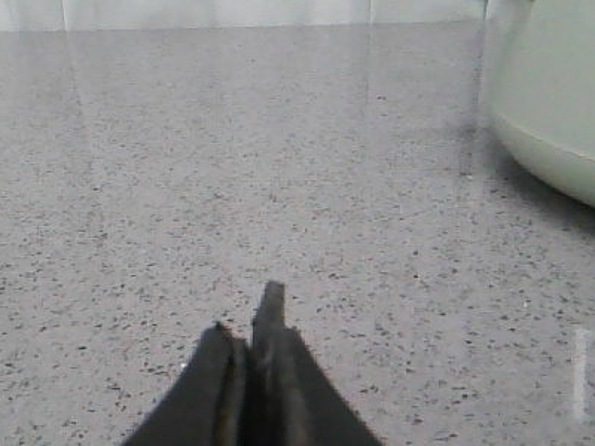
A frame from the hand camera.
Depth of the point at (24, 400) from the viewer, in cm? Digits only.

23.3

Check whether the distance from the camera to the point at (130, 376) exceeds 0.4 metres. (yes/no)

No

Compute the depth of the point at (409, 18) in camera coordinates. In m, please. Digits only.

0.761

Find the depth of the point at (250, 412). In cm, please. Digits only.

11.4

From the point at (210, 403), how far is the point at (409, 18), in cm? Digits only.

71.9

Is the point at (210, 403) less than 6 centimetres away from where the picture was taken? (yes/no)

No

